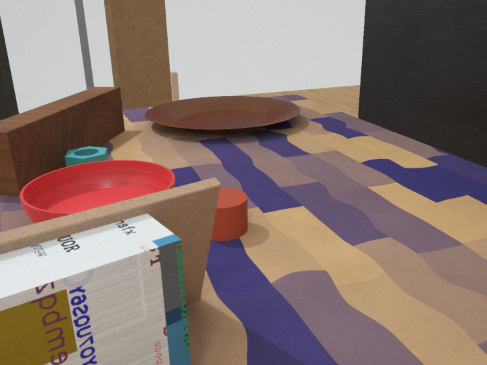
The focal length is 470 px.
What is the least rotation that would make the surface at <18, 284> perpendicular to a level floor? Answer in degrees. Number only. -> 90
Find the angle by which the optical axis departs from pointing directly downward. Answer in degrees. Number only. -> 69
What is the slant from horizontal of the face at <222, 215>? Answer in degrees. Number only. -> 90
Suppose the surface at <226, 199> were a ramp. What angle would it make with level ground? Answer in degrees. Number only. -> 0
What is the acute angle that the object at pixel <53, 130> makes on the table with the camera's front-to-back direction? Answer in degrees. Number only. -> 10
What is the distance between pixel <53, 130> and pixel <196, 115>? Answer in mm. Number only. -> 262
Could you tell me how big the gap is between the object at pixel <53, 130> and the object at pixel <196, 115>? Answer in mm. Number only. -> 29
